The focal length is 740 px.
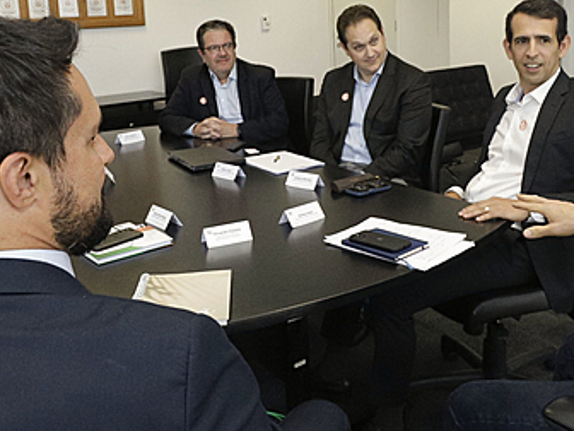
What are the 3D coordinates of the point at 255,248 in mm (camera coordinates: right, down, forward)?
(-81, 91, 2055)

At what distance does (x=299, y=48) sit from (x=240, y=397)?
268 inches

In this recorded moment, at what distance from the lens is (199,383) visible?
82 centimetres

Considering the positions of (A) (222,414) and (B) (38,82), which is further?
(B) (38,82)

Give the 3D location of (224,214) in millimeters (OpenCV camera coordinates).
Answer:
(-193, -3, 2422)

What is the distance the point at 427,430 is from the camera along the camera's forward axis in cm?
254

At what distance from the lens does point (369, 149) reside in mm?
3627

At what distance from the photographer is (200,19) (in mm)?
6827

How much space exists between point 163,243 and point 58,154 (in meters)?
1.10

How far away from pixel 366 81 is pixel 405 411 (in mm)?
1733

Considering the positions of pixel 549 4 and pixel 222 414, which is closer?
pixel 222 414

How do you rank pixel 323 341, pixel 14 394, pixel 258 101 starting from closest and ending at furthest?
pixel 14 394, pixel 323 341, pixel 258 101

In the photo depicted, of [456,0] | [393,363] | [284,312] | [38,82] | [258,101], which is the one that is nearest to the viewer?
[38,82]

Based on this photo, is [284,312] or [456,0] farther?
[456,0]

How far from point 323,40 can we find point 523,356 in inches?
206

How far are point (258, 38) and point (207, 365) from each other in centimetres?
659

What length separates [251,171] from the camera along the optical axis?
3.07m

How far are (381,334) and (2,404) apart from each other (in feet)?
5.70

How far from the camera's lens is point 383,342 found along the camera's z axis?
2.45 meters

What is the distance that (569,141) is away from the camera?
2498 mm

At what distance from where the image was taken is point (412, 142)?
3.38m

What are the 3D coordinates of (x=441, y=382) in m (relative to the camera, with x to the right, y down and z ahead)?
(0.58, 0.62, 2.71)

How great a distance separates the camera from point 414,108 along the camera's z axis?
3.45 m
